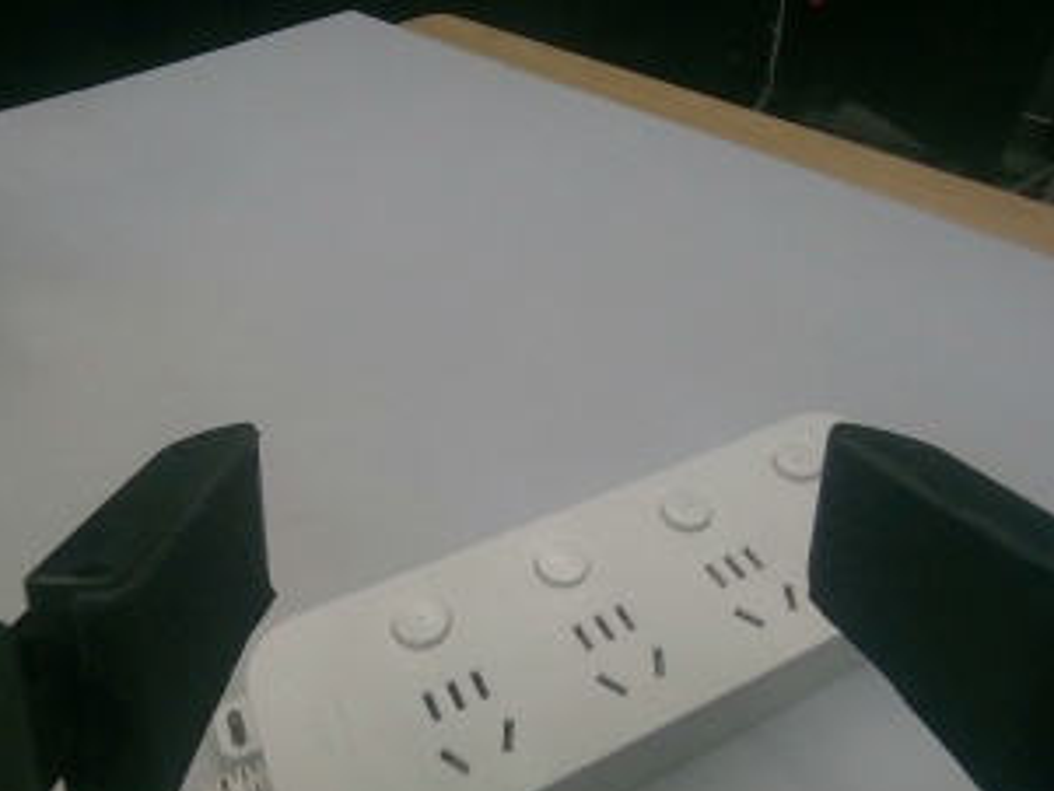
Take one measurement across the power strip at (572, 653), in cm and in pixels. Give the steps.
Real size ≈ 7.1 cm
Opposite edges: (523, 530), (627, 790)
Size in the image = √((627 - 523)² + (790 - 530)²) = 280 px
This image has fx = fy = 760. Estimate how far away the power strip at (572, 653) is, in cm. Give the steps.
Distance from the camera = focal length × real size / size in the image = 760 × 7.1 / 280 = 19.3 cm
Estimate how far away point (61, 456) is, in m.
0.288
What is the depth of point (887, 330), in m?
0.335
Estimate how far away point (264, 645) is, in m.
0.195
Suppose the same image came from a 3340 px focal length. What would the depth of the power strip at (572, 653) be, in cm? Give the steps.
Distance from the camera = focal length × real size / size in the image = 3340 × 7.1 / 280 = 84.7 cm
